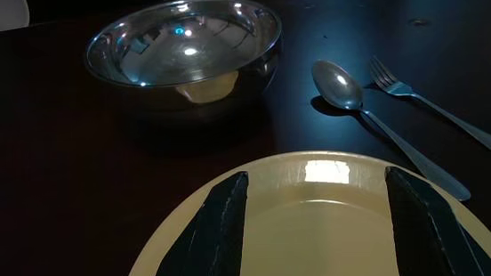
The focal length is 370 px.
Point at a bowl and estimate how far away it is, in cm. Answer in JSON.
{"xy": [187, 60], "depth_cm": 35.0}
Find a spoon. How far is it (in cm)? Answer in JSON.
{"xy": [339, 88], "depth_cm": 33.1}
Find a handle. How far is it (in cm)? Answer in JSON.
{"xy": [428, 167], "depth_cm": 27.0}
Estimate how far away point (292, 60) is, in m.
0.410
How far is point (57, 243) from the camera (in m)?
0.242
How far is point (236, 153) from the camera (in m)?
0.299
